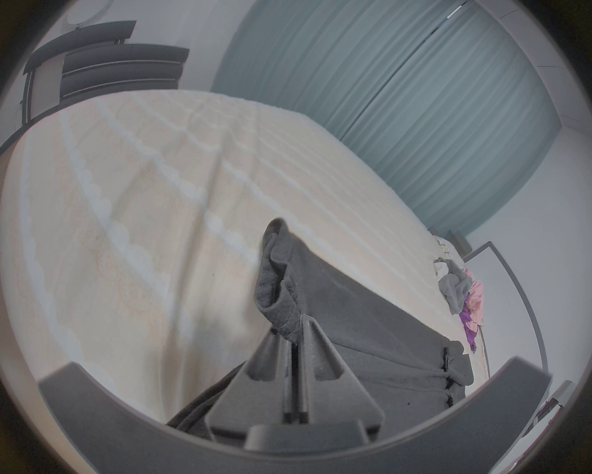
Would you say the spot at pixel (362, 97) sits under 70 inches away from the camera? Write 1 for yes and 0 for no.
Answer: 1
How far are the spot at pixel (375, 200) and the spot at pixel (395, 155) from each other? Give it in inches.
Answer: 43.2 inches or so.
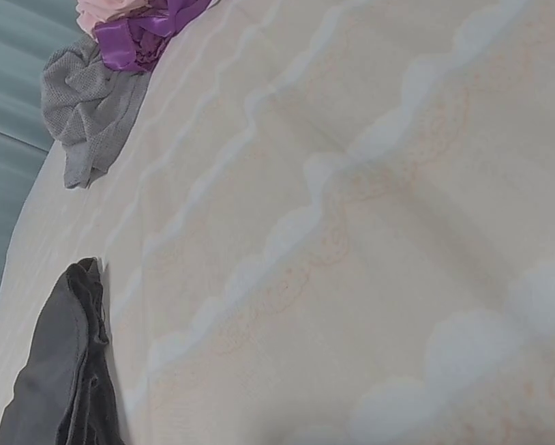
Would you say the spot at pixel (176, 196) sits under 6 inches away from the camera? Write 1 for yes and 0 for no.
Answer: 0
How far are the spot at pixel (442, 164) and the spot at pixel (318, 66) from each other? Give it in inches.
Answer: 3.4 inches or so.
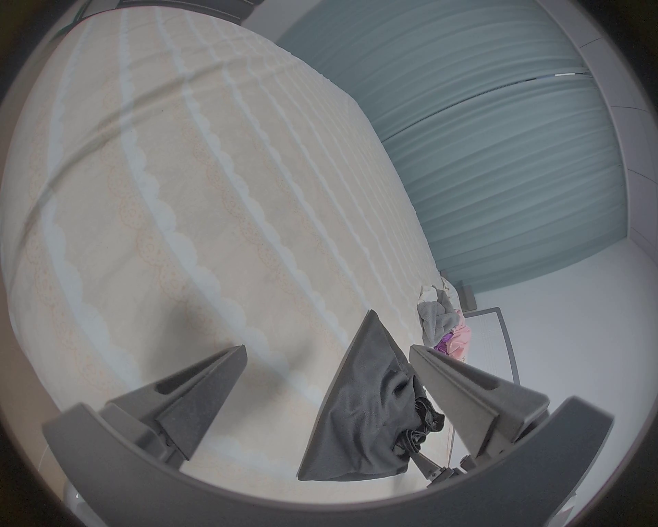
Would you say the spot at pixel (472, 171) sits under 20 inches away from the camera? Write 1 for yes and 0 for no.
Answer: 0
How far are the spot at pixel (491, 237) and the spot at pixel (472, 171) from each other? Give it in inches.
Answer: 23.4 inches or so.
